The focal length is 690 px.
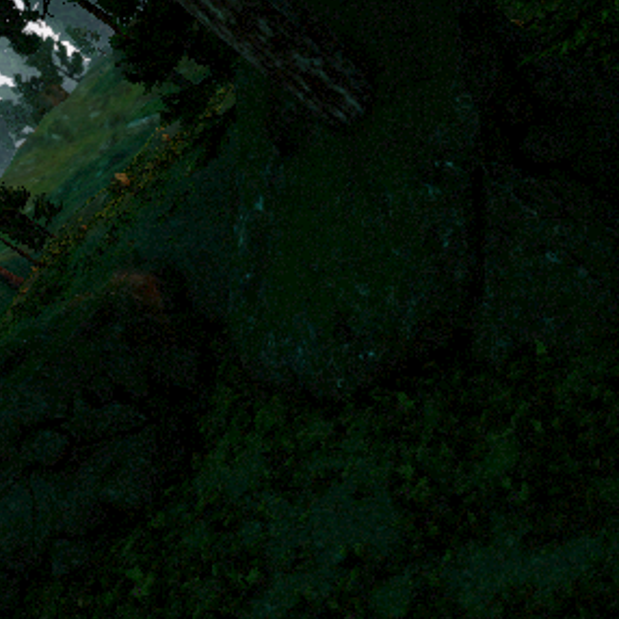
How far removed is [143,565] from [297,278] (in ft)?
22.0

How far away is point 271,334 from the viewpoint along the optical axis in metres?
15.7

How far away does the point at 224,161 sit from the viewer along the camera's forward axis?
80.1 ft

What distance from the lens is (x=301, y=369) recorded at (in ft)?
48.6

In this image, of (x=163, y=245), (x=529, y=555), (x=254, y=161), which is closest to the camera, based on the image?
(x=529, y=555)

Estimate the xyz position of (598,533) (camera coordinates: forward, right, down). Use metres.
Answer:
(9.87, 3.73, 2.99)

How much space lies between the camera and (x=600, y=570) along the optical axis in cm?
918

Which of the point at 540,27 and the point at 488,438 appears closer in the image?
the point at 488,438

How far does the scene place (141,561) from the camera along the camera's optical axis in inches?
530

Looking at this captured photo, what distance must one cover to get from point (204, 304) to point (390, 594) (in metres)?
11.7

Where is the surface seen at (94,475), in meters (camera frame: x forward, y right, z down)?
(14.89, -4.87, 3.71)

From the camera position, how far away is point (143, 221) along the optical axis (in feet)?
78.9

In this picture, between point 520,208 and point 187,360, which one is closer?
point 520,208

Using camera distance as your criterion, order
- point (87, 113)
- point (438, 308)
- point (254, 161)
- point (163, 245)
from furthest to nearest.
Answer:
point (87, 113)
point (163, 245)
point (254, 161)
point (438, 308)

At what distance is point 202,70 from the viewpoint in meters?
57.7

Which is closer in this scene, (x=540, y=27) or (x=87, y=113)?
(x=540, y=27)

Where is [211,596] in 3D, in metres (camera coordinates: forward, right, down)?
(12.02, -1.80, 5.05)

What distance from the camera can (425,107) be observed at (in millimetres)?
13755

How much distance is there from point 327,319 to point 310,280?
1.00 m

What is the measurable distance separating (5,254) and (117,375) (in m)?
34.0

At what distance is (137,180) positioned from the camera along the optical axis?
28586 millimetres

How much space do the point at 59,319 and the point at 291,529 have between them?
28.2 ft

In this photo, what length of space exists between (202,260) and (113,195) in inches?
444
